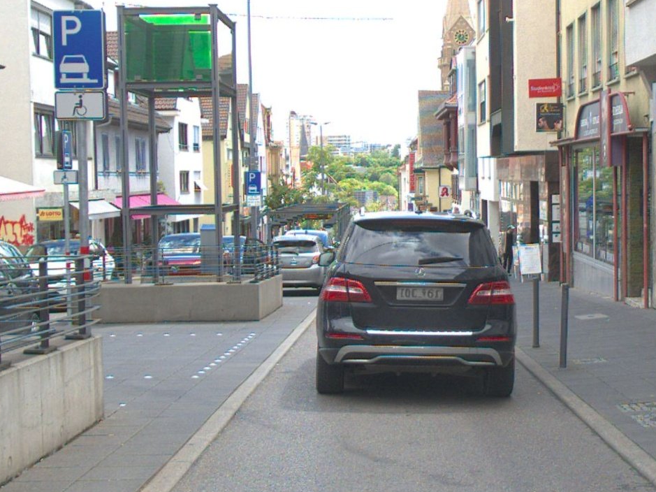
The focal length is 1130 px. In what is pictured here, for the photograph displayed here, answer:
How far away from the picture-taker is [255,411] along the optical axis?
9954mm

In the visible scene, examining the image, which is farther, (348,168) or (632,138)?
(348,168)

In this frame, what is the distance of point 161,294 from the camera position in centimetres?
1998

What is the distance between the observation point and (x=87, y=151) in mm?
47986

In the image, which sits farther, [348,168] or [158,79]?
[348,168]

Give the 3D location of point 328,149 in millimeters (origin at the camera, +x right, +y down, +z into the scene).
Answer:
(12, -5668, 69810)

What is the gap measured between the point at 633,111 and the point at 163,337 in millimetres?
9973

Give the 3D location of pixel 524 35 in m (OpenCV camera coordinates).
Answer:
(5.70, -5.82, 32.33)

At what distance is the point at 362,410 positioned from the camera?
992cm

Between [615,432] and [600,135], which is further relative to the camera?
[600,135]

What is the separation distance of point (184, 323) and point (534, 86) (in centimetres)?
1282

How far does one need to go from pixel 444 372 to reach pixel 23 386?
4.23 meters

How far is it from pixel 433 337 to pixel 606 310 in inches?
432

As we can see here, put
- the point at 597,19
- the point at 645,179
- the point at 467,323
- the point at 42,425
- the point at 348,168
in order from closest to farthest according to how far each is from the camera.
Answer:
1. the point at 42,425
2. the point at 467,323
3. the point at 645,179
4. the point at 597,19
5. the point at 348,168

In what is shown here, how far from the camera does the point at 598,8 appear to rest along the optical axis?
24628 mm

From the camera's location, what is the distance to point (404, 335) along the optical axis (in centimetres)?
981

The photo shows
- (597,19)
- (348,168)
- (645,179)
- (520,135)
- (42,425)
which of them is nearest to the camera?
(42,425)

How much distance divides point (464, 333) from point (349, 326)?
1016 mm

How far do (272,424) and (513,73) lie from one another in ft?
83.4

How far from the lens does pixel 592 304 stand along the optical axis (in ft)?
72.6

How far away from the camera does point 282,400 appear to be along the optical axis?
1040 centimetres

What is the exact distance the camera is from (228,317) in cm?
1998

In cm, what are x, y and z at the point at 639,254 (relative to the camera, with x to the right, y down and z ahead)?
(605, 15, 2155)
